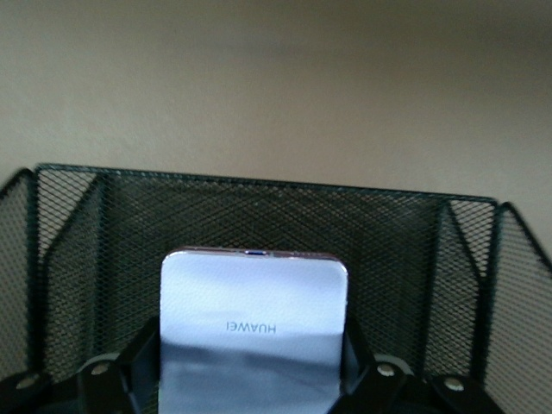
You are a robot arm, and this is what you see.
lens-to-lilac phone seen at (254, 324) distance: 5 in
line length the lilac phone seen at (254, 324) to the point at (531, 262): 5 in
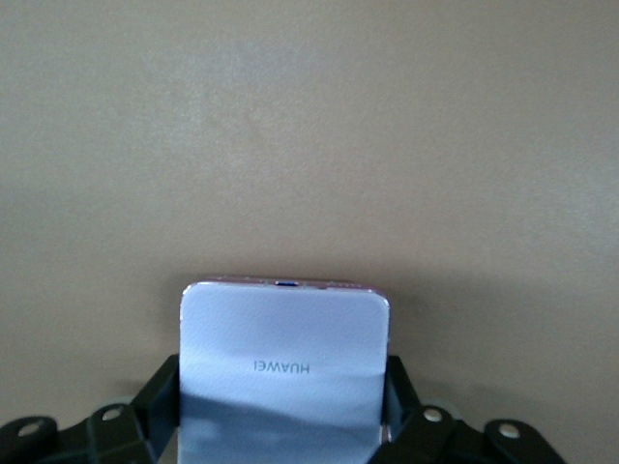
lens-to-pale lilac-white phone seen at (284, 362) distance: 5 in
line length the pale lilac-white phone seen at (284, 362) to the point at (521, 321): 4 in
